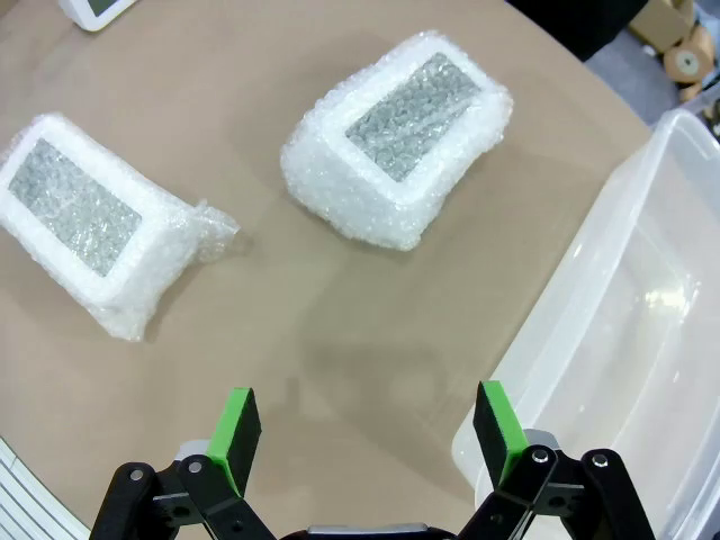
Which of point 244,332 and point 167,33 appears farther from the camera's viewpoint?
point 167,33

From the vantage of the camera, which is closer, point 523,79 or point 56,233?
point 56,233

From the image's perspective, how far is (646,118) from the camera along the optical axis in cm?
140.3

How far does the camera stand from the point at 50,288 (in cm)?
23.6

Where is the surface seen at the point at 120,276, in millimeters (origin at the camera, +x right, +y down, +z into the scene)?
(-128, -1, 194)

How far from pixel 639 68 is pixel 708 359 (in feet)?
6.279

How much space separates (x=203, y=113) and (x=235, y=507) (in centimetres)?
27.2

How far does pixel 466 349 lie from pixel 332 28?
274mm

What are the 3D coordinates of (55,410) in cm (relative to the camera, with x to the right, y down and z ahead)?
(-21.7, 9.4, 22.4)

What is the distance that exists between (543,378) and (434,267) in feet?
0.393

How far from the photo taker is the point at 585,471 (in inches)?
3.38

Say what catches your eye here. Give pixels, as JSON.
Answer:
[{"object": "clear plastic bin", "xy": [608, 339]}]

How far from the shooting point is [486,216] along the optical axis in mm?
292

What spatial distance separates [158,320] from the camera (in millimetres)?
247

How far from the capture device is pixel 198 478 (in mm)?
89

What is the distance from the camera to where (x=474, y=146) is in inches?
9.18

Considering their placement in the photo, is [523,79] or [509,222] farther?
[523,79]

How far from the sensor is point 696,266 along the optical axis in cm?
31.2
